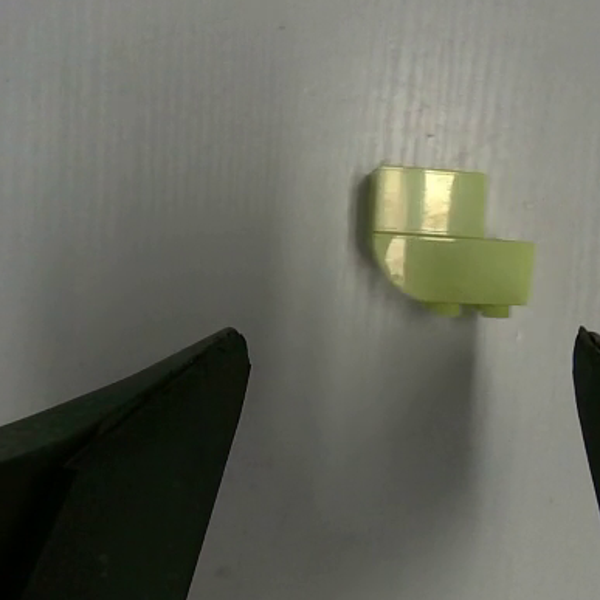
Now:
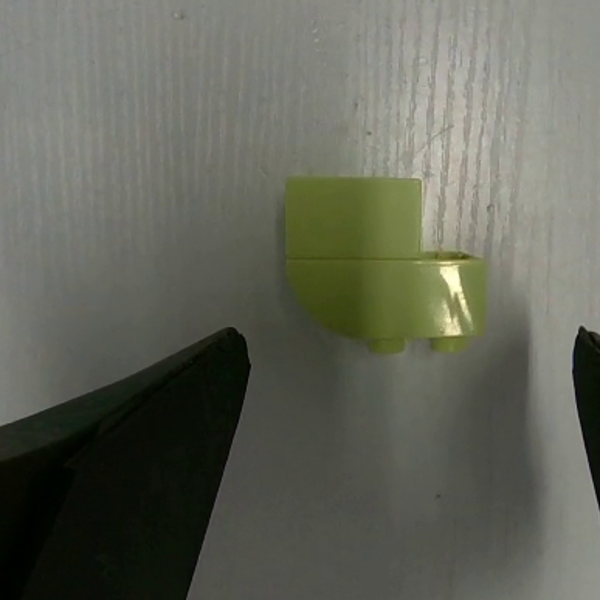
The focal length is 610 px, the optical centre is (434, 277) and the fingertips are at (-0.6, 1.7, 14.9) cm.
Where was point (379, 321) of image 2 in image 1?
[450, 288]
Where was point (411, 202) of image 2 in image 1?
[479, 191]
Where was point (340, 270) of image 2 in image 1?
[420, 244]
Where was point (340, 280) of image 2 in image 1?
[419, 253]
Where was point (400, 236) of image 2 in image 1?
[469, 219]
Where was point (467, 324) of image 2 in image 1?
[518, 295]
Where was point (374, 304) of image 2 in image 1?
[446, 274]
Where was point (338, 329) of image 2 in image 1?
[416, 294]
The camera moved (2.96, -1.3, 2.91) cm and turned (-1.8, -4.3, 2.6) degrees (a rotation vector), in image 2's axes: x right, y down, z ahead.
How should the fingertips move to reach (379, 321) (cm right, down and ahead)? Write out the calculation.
Same point in image 1: (450, 288)
Lens distortion: small
Corrected for the turn = (450, 288) rotated by (1.8, 4.3, -2.6) degrees = (496, 267)
Parallax in x = 496 - 379 = 117 px
Pixels from centre = 496 - 434 = 62 px
Depth = (focal length * move right - pixels from centre * move ahead) / parallax = (610 * 2.96 - 62 * 2.91) / 117 = (1805.6 - 180.42) / 117 = 1625.18 / 117 = 13.9 cm
Right of the camera = (x - centre x) * depth / focal length = (379 - 434) * 13.9 / 610 = -1.3 cm
Down from the camera = (y - centre y) * depth / focal length = (321 - 277) * 13.9 / 610 = 1.0 cm
Offset = (right, down, depth) - fingertips = (-1.3, 1.0, 13.9) - (-0.6, 1.7, 14.9) = (-0.7, -0.7, -1.0) cm
Between the fingers? maybe
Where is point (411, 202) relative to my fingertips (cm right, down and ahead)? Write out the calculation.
Same point in image 1: (479, 191)
Lens distortion: small
Corrected for the turn = (479, 191) rotated by (1.8, 4.3, -2.6) degrees = (521, 168)
Parallax in x = 521 - 411 = 110 px
Pixels from centre = 521 - 434 = 87 px
Depth = (focal length * move right - pixels from centre * move ahead) / parallax = (610 * 2.96 - 87 * 2.91) / 110 = (1805.6 - 253.17) / 110 = 1552.43 / 110 = 14.1 cm
Right of the camera = (x - centre x) * depth / focal length = (411 - 434) * 14.1 / 610 = -0.5 cm
Down from the camera = (y - centre y) * depth / focal length = (202 - 277) * 14.1 / 610 = -1.7 cm
Offset = (right, down, depth) - fingertips = (-0.5, -1.7, 14.1) - (-0.6, 1.7, 14.9) = (0.1, -3.4, -0.8) cm
Between the fingers? no
